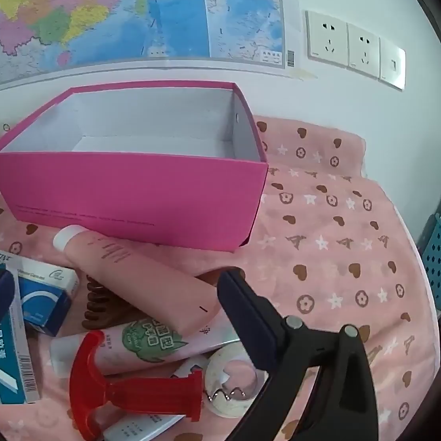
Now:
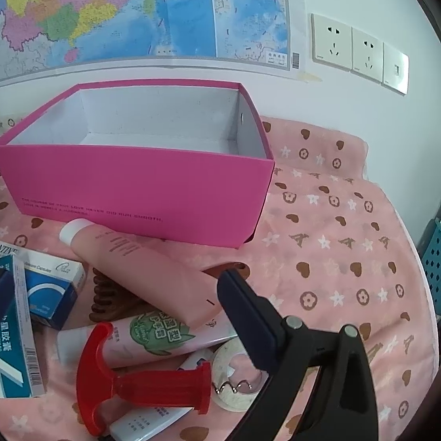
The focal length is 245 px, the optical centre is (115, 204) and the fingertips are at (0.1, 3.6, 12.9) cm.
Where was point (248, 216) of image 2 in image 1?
[243, 219]
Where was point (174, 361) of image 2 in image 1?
[167, 368]
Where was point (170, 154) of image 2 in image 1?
[160, 159]
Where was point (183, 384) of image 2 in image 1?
[175, 392]
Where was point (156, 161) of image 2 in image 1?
[146, 166]
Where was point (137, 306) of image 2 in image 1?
[130, 313]
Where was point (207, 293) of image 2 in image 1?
[199, 299]
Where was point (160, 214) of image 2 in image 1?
[153, 219]
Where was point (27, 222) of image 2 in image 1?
[22, 228]
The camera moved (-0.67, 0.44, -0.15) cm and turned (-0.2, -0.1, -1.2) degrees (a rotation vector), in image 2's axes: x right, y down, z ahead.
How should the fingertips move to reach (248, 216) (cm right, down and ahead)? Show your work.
Match in image 1: (243, 219)
Lens distortion: too large to triangulate
Depth ≈ 18.4 cm
Right of the camera ≈ 11.2 cm
Down from the camera ≈ 1.1 cm
Offset = (right, down, depth) - fingertips = (11.2, 1.1, 18.4) - (0.1, 3.6, 12.9) = (11.1, -2.5, 5.5) cm
Between the fingers? no
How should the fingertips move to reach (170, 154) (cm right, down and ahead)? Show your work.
Match in image 1: (160, 159)
Lens distortion: small
Corrected for the turn = (160, 159) rotated by (0.2, 0.1, 1.2) degrees = (161, 159)
Shift in x = 161 - 170 = -9 px, too small to triangulate
Depth ≈ 17.4 cm
Right of the camera = (x - centre x) · depth / focal length = (170 - 115) · 17.4 / 245 = 3.9 cm
Down from the camera = (y - centre y) · depth / focal length = (154 - 204) · 17.4 / 245 = -3.6 cm
Offset = (right, down, depth) - fingertips = (3.9, -3.6, 17.4) - (0.1, 3.6, 12.9) = (3.8, -7.2, 4.5) cm
Between the fingers? no
